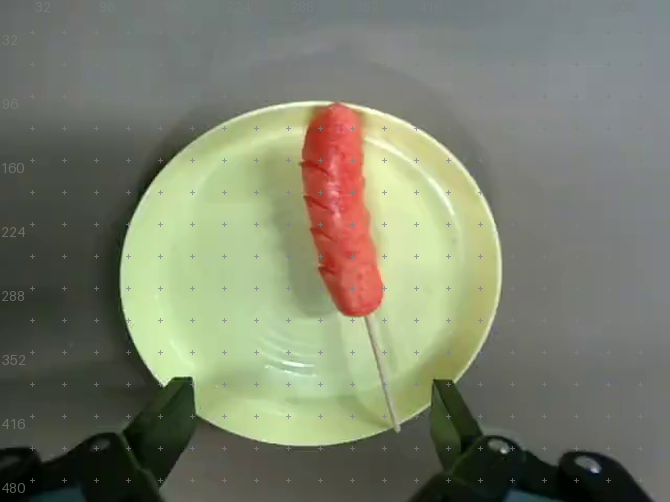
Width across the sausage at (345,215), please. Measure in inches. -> approximately 1.0 inches
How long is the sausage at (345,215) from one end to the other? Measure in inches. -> approximately 3.6 inches
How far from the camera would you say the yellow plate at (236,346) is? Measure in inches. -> approximately 8.6 inches
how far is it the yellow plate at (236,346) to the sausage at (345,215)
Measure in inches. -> approximately 3.9 inches
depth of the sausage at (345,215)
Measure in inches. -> approximately 6.9 inches
